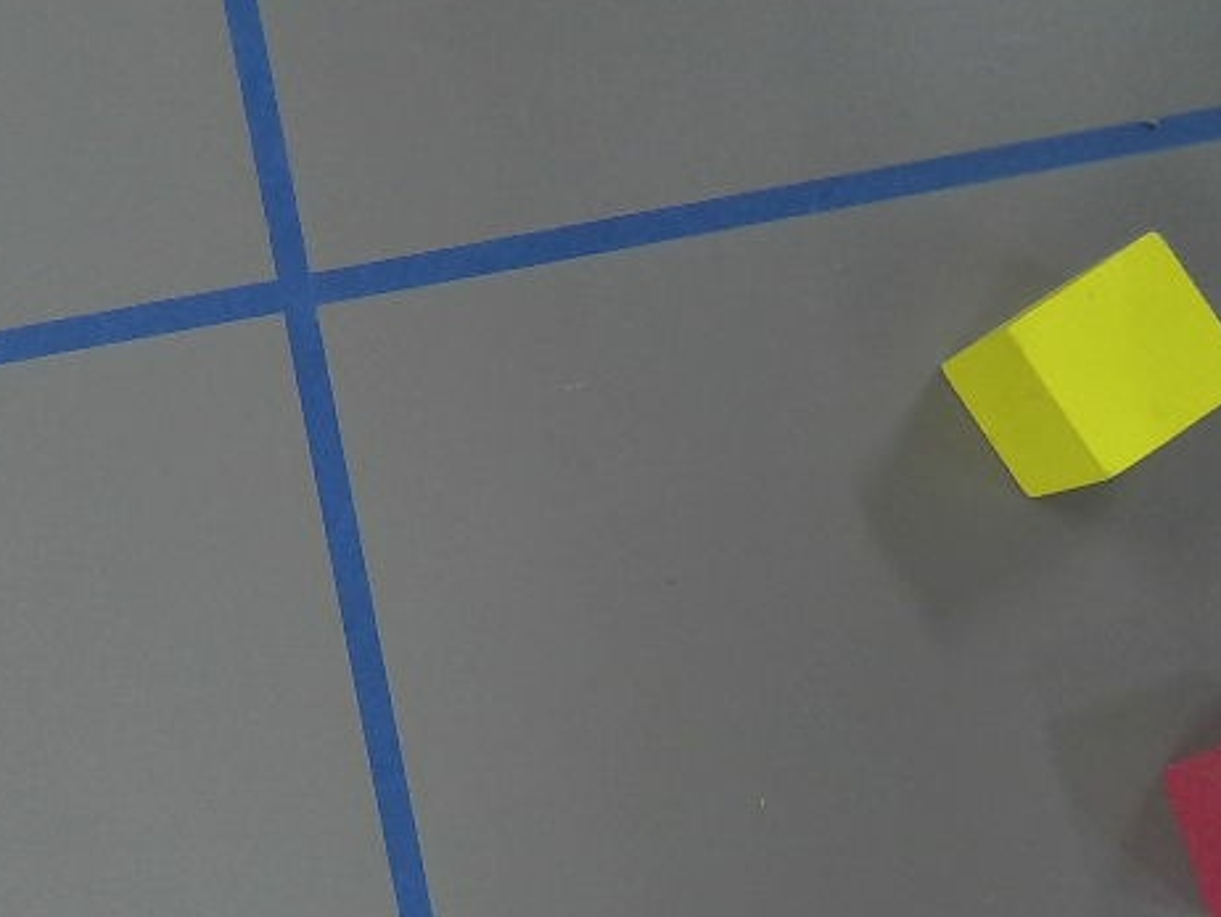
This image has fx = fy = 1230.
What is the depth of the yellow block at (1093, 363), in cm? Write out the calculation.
Real size ≈ 4.9 cm
Endpoints: (1048, 296), (1151, 450)
Apparent size = sqrt((1151 - 1048)^2 + (450 - 296)^2) = 185 px
Depth = focal length * real size / apparent size = 1230 * 4.9 / 185 = 32.6 cm
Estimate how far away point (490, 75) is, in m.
0.375
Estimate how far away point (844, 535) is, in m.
0.377
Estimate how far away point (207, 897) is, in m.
0.372
